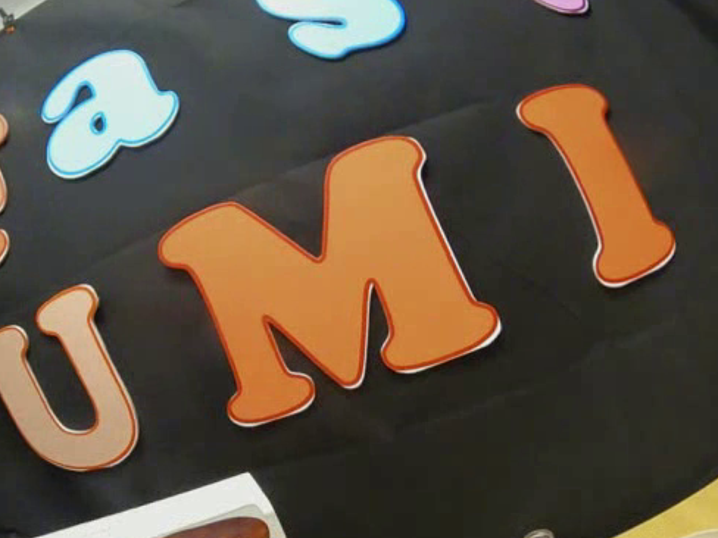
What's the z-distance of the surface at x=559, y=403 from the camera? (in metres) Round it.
0.55 metres
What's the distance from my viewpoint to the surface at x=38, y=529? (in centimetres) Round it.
56 centimetres
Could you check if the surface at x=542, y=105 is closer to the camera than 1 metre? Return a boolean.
true
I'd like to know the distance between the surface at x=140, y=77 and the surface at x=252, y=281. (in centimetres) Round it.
39 centimetres
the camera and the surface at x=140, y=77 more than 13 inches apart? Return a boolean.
true
